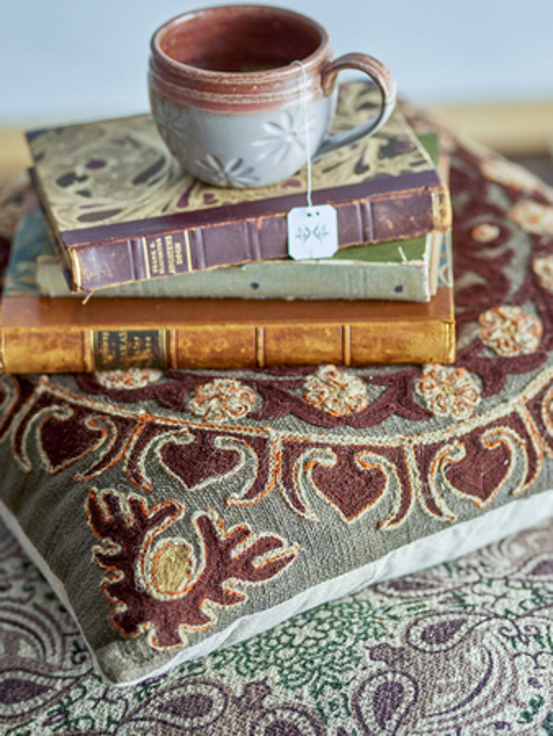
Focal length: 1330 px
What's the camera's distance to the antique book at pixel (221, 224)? That's 608 millimetres.
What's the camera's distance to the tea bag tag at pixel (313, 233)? That's 614 millimetres.
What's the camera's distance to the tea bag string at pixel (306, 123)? That's 613 millimetres.
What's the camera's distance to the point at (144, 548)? That's 556 millimetres.
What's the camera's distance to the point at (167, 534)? That's 560 millimetres.
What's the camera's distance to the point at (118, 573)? That's 556 millimetres.
